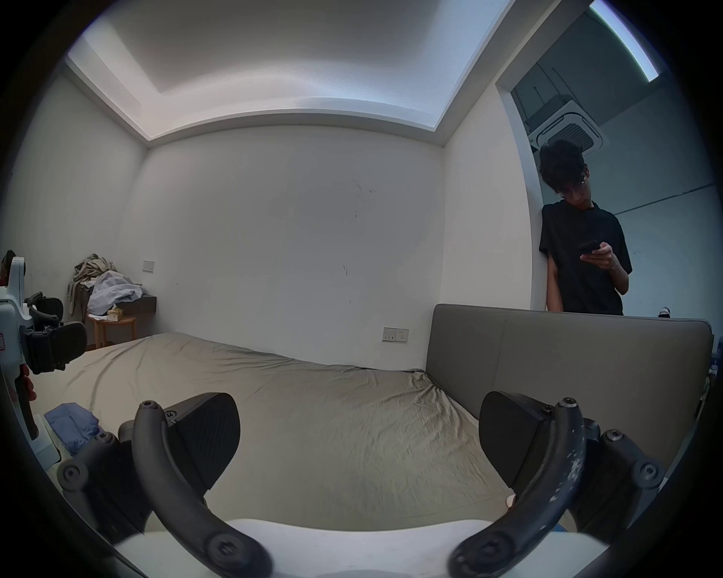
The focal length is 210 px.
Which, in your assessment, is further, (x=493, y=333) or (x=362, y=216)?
(x=362, y=216)

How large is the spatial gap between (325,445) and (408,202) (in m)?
1.512

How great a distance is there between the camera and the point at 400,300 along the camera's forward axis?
4.663 ft

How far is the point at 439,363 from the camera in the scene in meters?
1.173

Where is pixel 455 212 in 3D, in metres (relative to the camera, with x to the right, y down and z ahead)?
(0.640, -0.528, 1.300)

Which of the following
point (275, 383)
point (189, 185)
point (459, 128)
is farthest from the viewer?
point (189, 185)

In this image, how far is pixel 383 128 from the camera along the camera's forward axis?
1412 millimetres

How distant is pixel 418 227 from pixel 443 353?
34.21 inches

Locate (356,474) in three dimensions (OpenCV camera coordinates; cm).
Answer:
(-1.4, 50.3, 43.9)

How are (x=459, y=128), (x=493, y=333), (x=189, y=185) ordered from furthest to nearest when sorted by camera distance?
(x=189, y=185) > (x=459, y=128) > (x=493, y=333)

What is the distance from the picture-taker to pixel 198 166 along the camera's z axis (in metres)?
1.329

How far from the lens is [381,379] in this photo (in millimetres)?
1215

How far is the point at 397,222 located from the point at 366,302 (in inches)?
23.62

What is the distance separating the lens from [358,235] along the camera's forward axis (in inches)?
55.74

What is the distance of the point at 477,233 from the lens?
103.6cm

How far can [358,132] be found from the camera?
1.445m

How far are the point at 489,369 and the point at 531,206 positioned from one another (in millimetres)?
686

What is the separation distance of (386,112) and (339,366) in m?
2.001

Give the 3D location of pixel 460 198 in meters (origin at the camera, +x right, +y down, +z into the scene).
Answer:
(0.653, -0.601, 1.234)

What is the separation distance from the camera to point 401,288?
142.5 cm

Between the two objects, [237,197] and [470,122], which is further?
[237,197]

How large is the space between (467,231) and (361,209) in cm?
72.3

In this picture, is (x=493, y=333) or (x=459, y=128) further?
(x=459, y=128)
